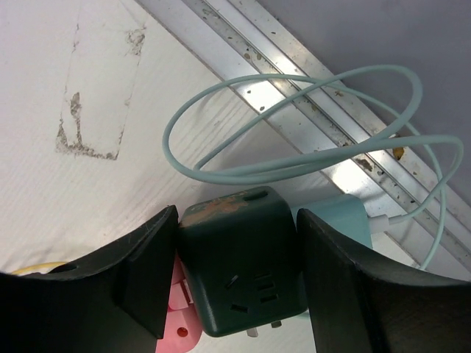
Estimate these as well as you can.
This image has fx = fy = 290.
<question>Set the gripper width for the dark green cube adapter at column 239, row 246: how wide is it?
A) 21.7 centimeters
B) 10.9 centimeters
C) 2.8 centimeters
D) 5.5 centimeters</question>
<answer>D)</answer>
